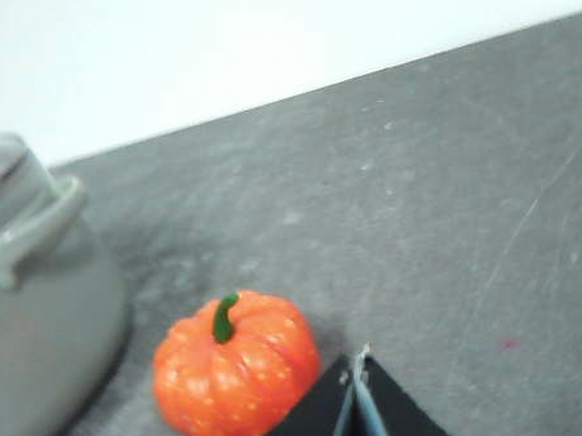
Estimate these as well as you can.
| jaw tip to the pumpkin distance (centimetres) | 14.5 |
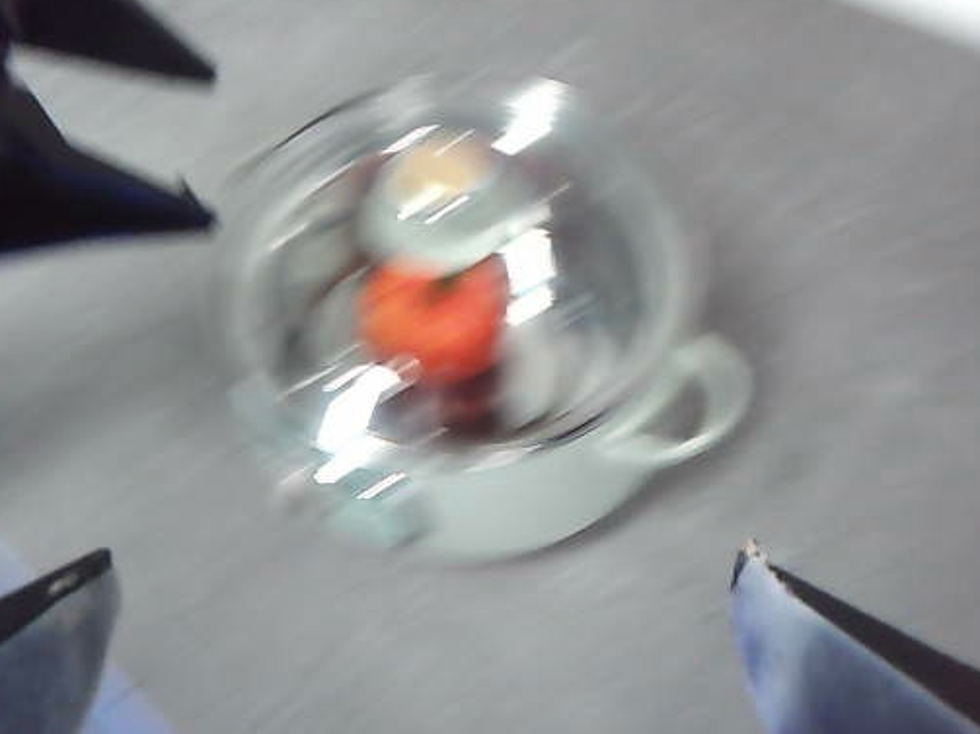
| jaw tip to the orange pumpkin near (433, 320) distance (centimetres) | 33.9 |
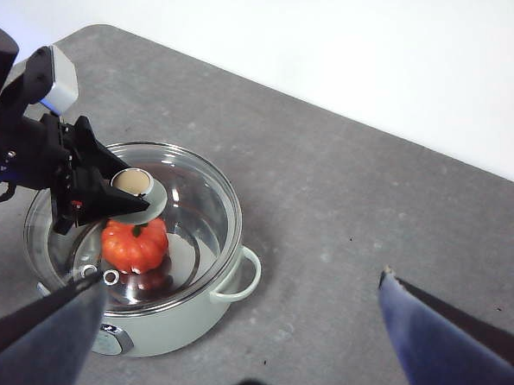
| jaw tip to the orange pumpkin near (135, 244) distance (centimetres) | 35.5 |
